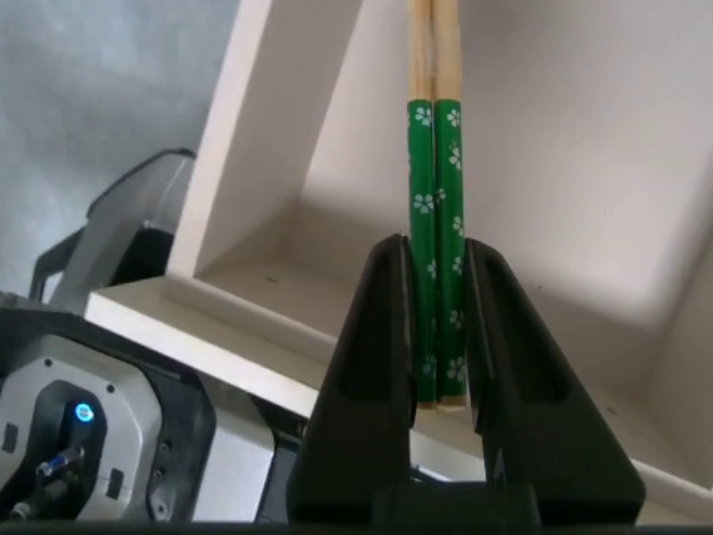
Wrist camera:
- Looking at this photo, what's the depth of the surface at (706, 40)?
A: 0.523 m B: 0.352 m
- B
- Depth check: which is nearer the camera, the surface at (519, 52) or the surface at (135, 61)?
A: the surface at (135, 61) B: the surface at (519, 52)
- B
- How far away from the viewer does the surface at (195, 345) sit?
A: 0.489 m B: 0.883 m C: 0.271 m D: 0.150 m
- C
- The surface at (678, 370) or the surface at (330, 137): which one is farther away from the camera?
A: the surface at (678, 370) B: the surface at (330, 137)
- B
